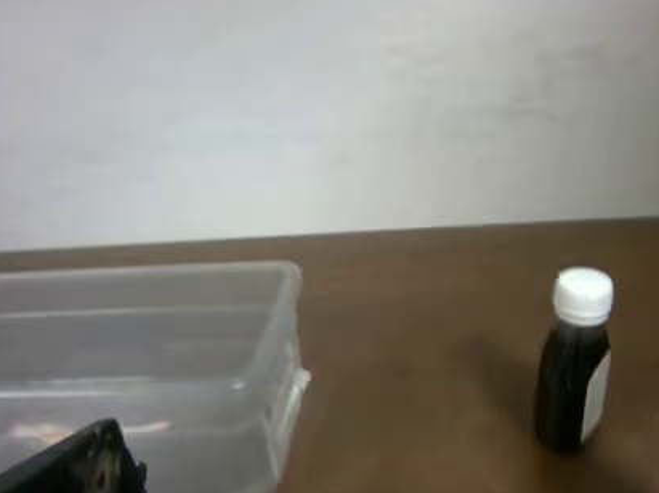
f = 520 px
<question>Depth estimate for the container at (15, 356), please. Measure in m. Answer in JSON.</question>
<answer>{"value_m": 0.412}</answer>
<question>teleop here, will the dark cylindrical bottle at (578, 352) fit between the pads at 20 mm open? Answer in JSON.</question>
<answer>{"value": false}</answer>
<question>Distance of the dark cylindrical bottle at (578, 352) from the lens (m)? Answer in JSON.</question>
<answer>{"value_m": 0.290}</answer>
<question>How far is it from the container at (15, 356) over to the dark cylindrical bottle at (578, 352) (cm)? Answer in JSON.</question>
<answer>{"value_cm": 42.0}</answer>
